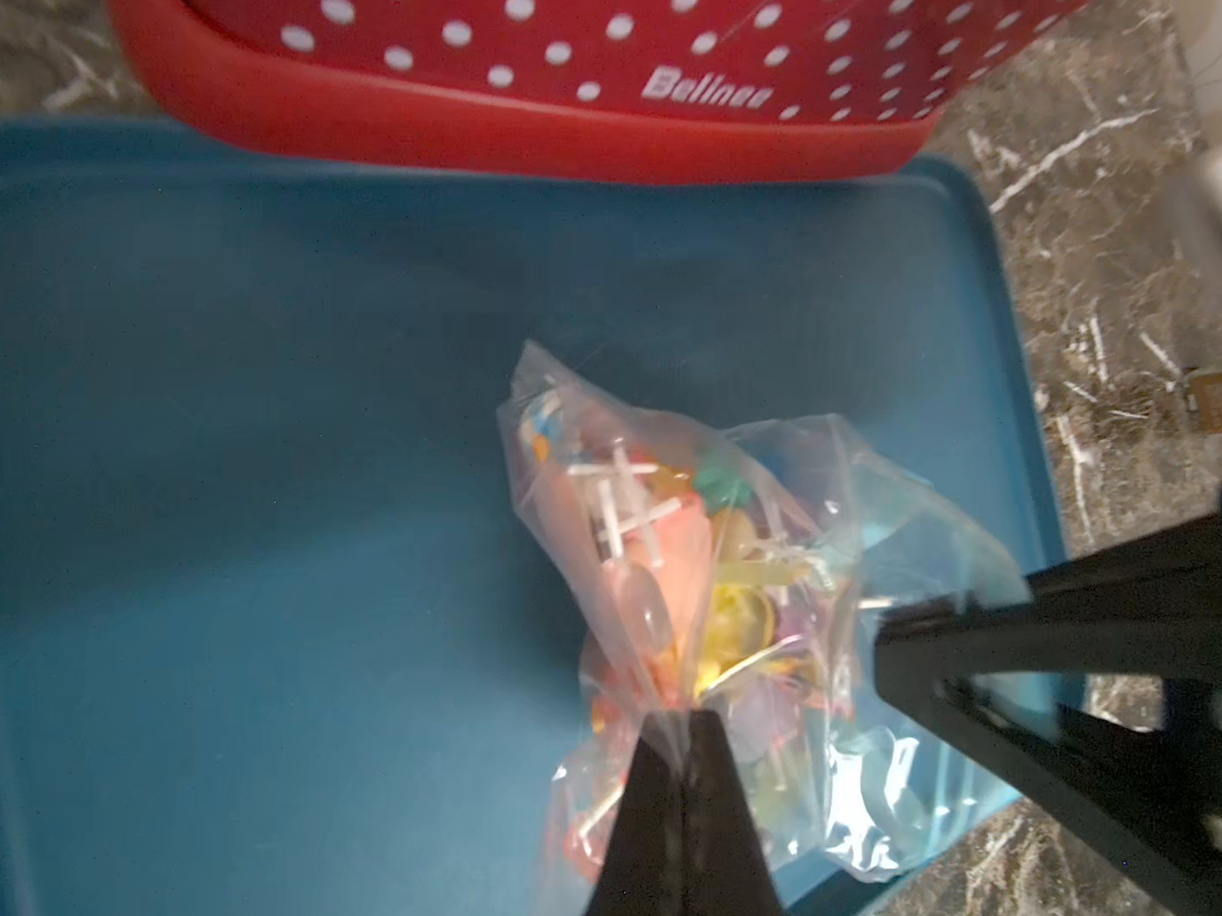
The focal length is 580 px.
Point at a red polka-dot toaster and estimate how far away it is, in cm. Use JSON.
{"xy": [576, 2], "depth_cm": 12.7}
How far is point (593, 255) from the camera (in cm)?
19.6
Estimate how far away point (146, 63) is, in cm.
12.9
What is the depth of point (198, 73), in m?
0.128
